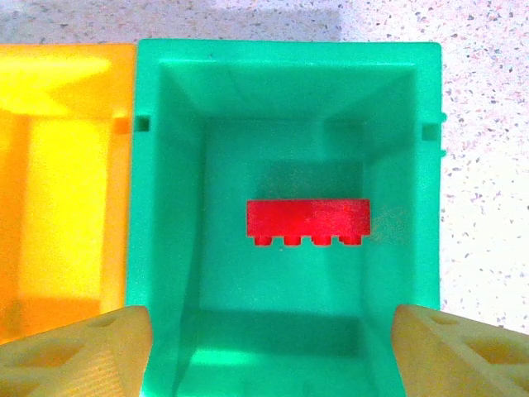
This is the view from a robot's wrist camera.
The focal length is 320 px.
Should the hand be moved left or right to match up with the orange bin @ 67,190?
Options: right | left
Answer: left
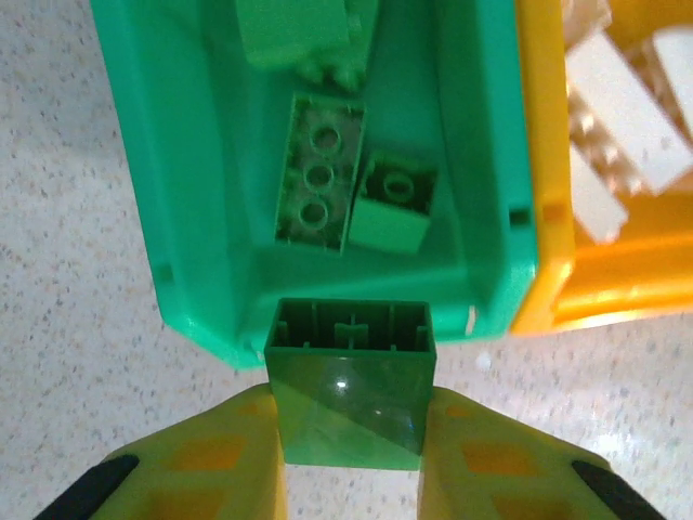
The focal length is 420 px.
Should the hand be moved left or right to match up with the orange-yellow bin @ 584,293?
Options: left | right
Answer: right
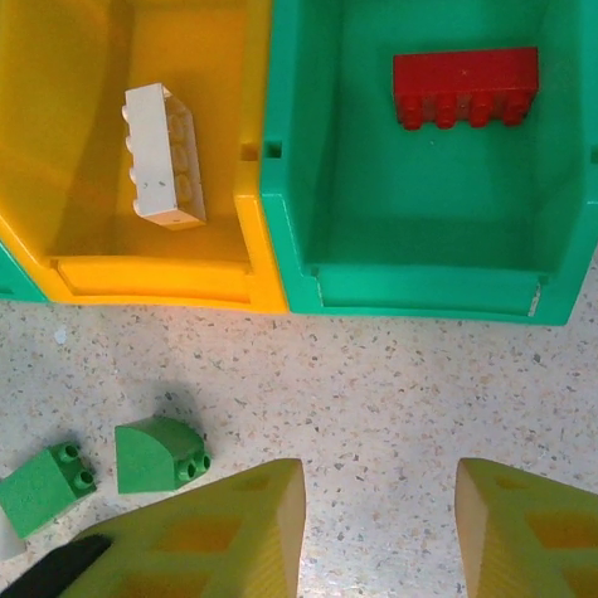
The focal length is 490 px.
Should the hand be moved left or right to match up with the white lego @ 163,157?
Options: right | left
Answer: left
